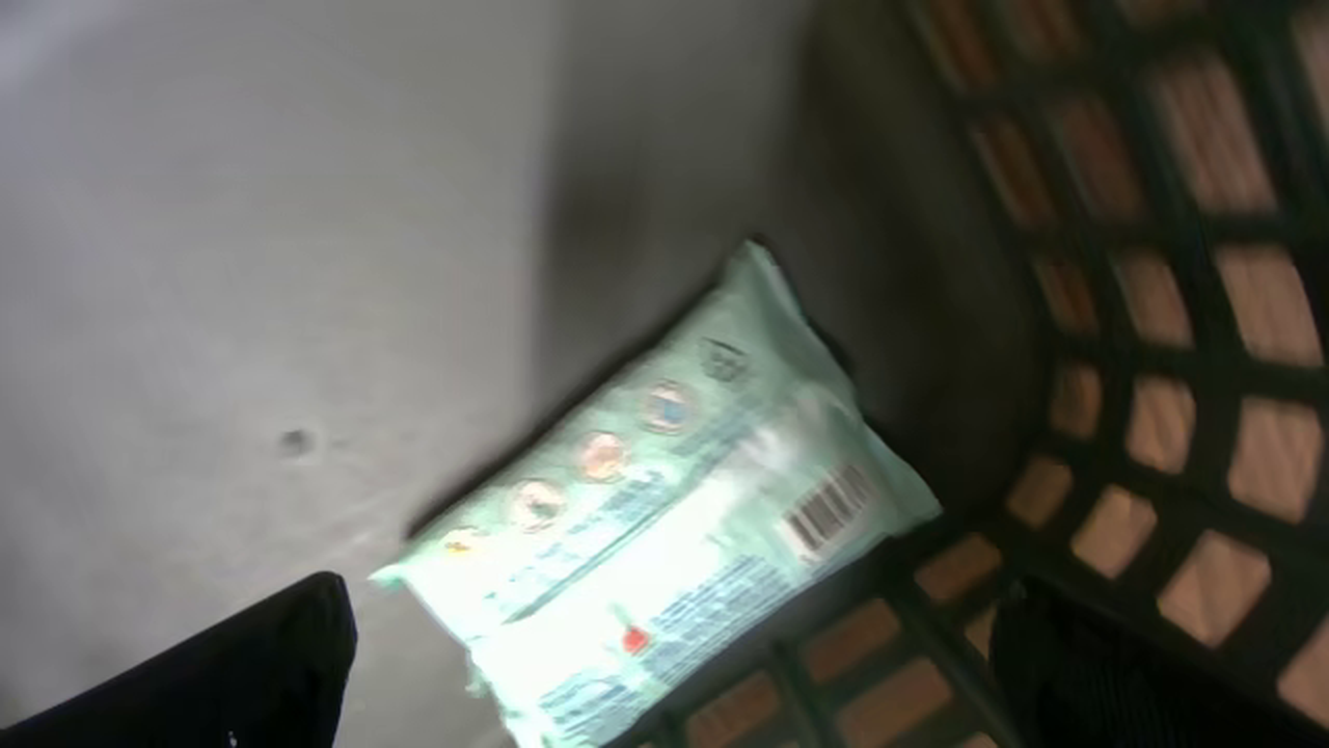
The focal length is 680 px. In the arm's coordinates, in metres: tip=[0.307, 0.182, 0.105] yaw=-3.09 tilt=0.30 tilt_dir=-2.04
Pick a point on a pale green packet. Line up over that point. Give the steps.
Pale green packet: pixel (713, 487)
Where the gripper would land: (622, 466)
Error right in the image ≈ 0.021 m
Error up in the image ≈ -0.005 m
Image right, in the arm's axes = (cos(yaw), sin(yaw)) = (cos(-3.09), sin(-3.09)) = (-0.999, -0.052)
Image up, in the arm's axes = (-sin(yaw), cos(yaw)) = (0.052, -0.999)
Move = error right * image right + error up * image up = 0.021 * (-0.999, -0.052) + (-0.005) * (0.052, -0.999) = (-0.021, 0.004) m
New position = tip + move = (0.307, 0.182) + (-0.021, 0.004) = (0.286, 0.186) m
Distance to move = sqrt((-0.021)^2 + 0.004^2) = 0.021 m
Already lined up (within 0.02 m)? 0.021 >= 0.02, so no
